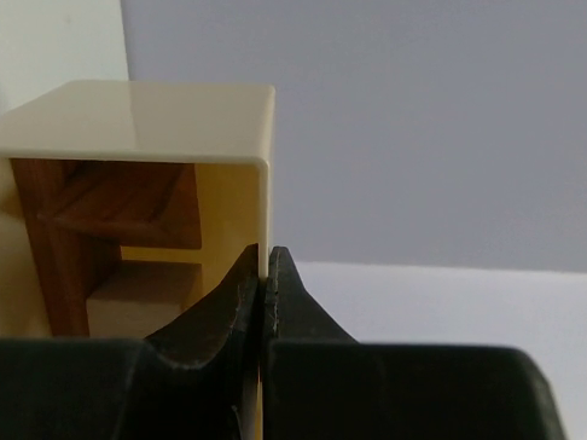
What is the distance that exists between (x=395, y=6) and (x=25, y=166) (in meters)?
0.41

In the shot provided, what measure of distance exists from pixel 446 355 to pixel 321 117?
0.55 meters

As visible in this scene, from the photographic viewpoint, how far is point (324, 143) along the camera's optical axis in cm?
60.0

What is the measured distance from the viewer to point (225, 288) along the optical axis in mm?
105

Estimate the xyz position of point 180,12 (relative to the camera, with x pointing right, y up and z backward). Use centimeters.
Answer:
(-10.9, 19.9, -44.3)

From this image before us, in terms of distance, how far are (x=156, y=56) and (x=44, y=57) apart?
247mm

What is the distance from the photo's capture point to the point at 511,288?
839mm

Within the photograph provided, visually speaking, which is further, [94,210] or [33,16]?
[33,16]

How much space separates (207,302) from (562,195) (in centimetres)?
69.9

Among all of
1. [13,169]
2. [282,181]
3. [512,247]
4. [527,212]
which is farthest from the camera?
[512,247]

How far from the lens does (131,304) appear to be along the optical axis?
15.1 cm

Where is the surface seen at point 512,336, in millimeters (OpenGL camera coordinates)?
(361, -192, -797)

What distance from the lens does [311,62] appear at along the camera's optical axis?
49.7 cm

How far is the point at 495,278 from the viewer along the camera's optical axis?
847 mm

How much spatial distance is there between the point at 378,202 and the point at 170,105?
57.9cm

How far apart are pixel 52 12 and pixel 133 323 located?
0.658 ft

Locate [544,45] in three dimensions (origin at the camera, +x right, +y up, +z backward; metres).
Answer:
(0.257, 0.179, -0.480)

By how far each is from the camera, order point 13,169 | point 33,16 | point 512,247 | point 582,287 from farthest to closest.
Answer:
point 582,287 > point 512,247 > point 33,16 > point 13,169

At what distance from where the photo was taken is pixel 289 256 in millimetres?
134

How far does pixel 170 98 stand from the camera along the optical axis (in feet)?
0.49

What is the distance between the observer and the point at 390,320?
0.81 m

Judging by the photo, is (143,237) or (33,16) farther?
(33,16)
